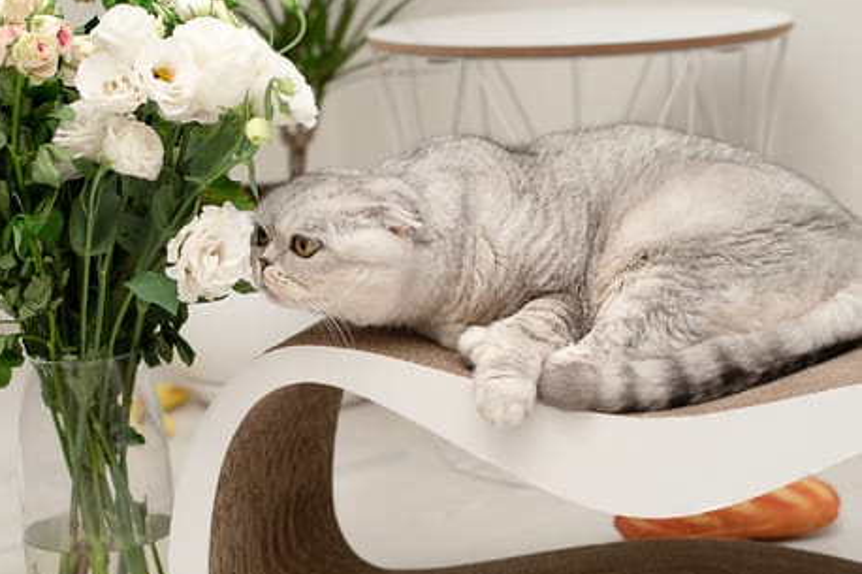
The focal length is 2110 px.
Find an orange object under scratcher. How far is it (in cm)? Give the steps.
Location: (748, 516)
Edges: (622, 533), (838, 505)
Size in pixels = √((838 − 622)² + (533 − 505)²) = 218 px
Actual size ≈ 22.8 cm
Distance = focal length × actual size ÷ size in pixels = 2110 × 22.8 ÷ 218 = 220.7 cm
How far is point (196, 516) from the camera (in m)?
1.72
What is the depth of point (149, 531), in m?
1.72
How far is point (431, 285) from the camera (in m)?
1.69
